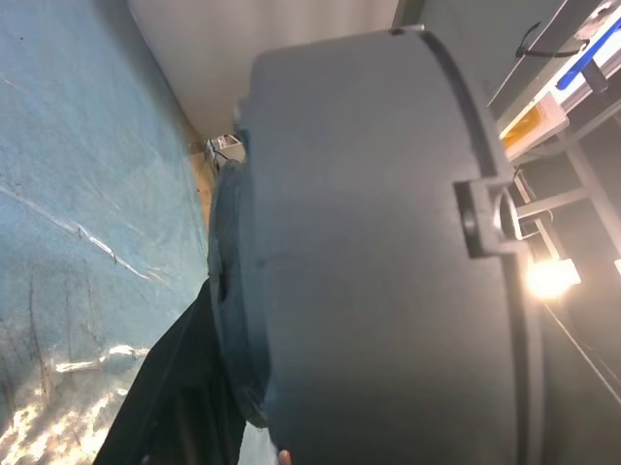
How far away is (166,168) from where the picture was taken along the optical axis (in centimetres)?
43.1

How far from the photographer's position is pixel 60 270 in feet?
0.554

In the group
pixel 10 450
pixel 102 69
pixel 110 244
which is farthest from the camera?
pixel 102 69

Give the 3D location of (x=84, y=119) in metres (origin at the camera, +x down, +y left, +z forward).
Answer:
(-0.074, 0.148, 0.245)

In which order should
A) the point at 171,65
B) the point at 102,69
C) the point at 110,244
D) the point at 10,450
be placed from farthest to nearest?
1. the point at 171,65
2. the point at 102,69
3. the point at 110,244
4. the point at 10,450

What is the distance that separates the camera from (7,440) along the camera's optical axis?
0.120 meters

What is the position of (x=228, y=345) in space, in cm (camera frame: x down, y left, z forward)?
(2.0, 1.5, 6.9)

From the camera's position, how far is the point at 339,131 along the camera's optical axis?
0.061 meters

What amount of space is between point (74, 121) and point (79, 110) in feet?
0.059

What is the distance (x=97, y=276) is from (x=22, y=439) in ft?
0.287

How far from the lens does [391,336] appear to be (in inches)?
2.24

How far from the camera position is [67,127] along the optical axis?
8.53 inches

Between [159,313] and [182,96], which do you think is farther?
[182,96]

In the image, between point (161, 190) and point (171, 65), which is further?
point (171, 65)

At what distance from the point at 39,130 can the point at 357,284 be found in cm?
20.1

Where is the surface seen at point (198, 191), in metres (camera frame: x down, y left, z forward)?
(-0.065, 0.175, 0.583)

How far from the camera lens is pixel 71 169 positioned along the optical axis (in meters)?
0.206

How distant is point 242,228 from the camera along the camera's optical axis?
0.066m

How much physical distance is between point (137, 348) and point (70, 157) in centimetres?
11.4

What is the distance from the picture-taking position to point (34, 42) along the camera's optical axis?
0.687 feet

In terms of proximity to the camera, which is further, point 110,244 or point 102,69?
point 102,69

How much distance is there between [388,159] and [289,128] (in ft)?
0.055

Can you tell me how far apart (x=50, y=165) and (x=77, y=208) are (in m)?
0.025
